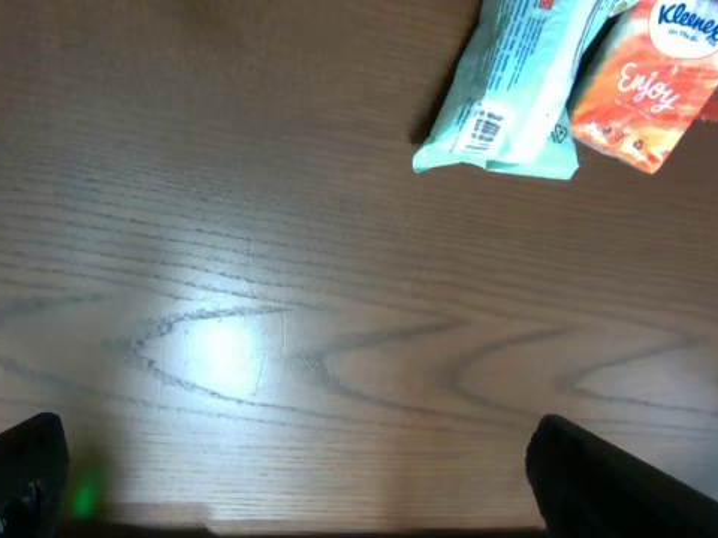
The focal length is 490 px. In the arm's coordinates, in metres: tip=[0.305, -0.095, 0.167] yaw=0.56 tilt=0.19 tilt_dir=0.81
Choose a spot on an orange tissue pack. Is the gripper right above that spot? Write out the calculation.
Orange tissue pack: at (675, 44)
Going straight down, the gripper lands at: (231, 199)
Offset right in the image: about 0.203 m
Offset up in the image: about 0.078 m
Image right, in the arm's axes = (cos(yaw), sin(yaw)) = (cos(0.56), sin(0.56)) = (0.847, 0.531)
Image up, in the arm's axes = (-sin(yaw), cos(yaw)) = (-0.531, 0.847)
Move = offset right * image right + offset up * image up = 0.203 * (0.847, 0.531) + 0.078 * (-0.531, 0.847) = (0.131, 0.174) m
New position = tip + move = (0.305, -0.095) + (0.131, 0.174) = (0.436, 0.079) m
Distance to move = sqrt(0.131^2 + 0.174^2) = 0.218 m
Lined up (within 0.02 m)? 0.218 >= 0.02, so no
